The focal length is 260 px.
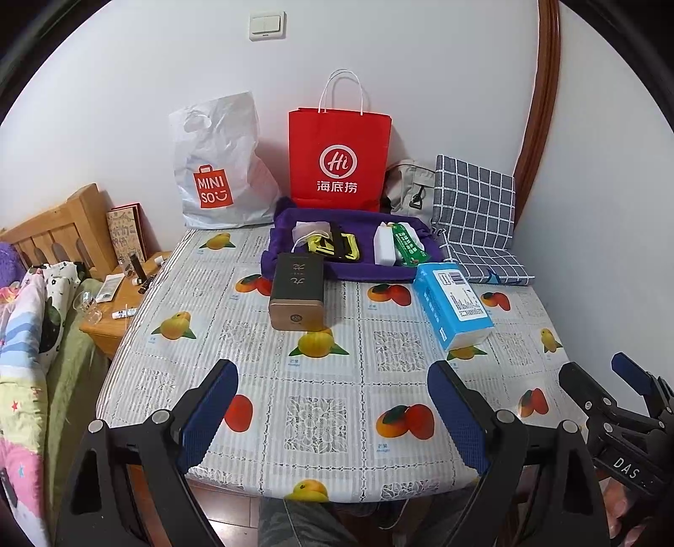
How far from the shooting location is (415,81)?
0.48m

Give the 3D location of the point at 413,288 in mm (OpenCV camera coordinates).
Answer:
(158, -8, 491)

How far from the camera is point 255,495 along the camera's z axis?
0.24m

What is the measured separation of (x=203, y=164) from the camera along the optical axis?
441mm

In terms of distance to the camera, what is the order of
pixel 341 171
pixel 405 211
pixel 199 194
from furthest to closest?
pixel 405 211, pixel 341 171, pixel 199 194

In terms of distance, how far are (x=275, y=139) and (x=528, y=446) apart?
2.428ft

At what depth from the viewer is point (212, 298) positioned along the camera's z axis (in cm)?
43.8

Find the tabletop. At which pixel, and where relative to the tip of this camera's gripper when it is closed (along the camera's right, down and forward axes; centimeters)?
(337, 379), offset (0.7, 8.8, 22.0)

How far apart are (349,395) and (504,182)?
65.7cm

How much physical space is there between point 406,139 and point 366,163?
186mm

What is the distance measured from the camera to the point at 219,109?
1.181ft

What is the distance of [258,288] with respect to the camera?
46.2 centimetres

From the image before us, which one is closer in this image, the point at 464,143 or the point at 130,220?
the point at 464,143

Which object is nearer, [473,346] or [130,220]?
[473,346]

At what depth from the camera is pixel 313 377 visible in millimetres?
350

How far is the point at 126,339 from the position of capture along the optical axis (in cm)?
34.9

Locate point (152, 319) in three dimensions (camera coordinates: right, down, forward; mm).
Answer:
(-327, 50, 386)

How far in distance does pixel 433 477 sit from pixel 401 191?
617 millimetres
